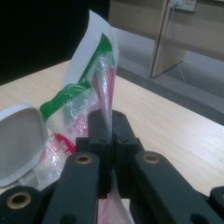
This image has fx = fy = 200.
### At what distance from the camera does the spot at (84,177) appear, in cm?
6.0 cm

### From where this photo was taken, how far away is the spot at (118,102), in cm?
49.7 cm

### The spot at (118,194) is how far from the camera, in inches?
3.1 in

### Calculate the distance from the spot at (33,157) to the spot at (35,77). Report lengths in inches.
15.4 in

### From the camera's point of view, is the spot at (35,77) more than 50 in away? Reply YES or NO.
NO

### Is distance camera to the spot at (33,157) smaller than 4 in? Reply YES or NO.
NO

